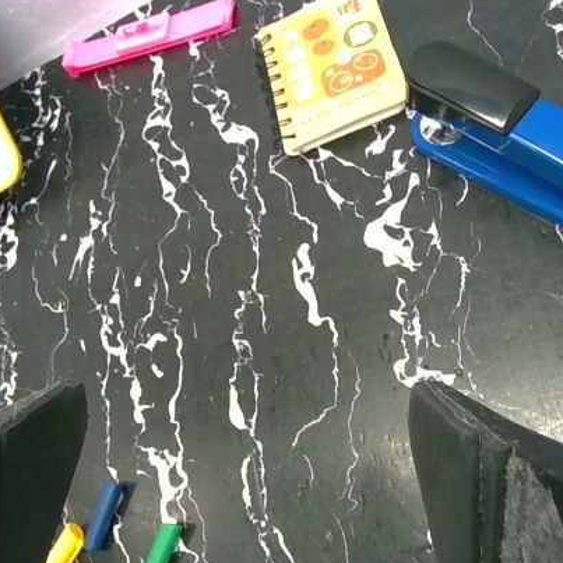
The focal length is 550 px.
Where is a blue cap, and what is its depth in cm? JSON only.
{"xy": [105, 513], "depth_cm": 32.5}
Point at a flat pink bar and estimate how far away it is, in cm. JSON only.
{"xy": [152, 34], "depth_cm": 42.7}
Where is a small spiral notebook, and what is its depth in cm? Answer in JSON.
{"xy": [334, 66], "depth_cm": 34.2}
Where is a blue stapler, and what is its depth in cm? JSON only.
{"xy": [555, 155], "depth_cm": 23.6}
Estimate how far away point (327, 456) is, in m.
0.287
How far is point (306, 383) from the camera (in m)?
0.304
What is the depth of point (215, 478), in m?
0.311
